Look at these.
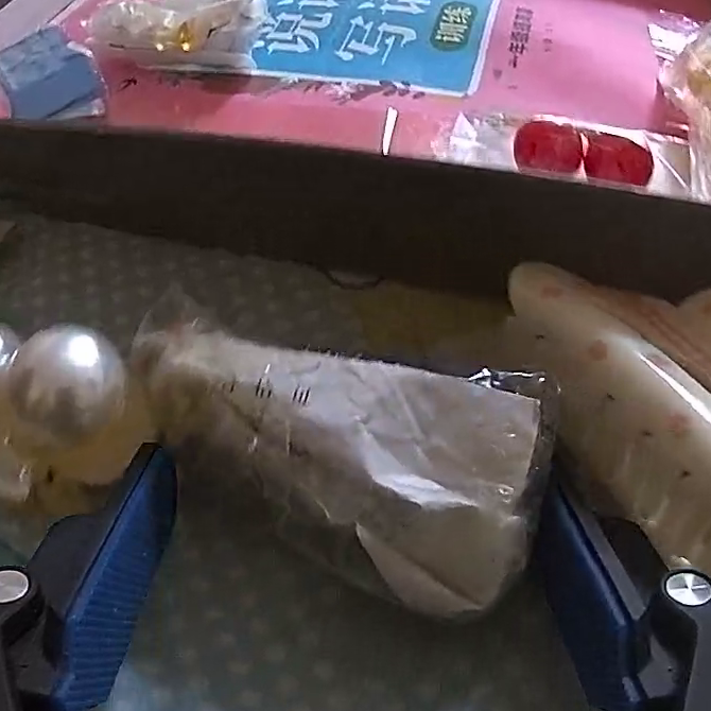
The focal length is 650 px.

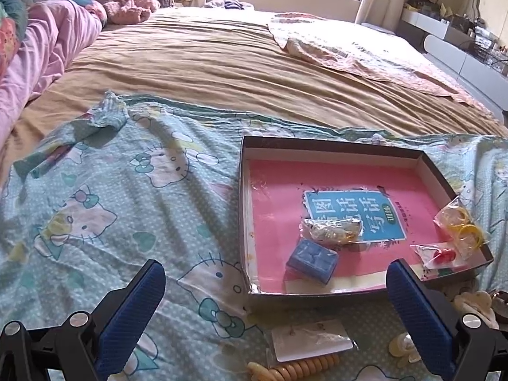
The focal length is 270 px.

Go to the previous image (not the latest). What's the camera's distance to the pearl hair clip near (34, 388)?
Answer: 104 mm.
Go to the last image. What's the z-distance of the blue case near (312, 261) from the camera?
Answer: 244 mm.
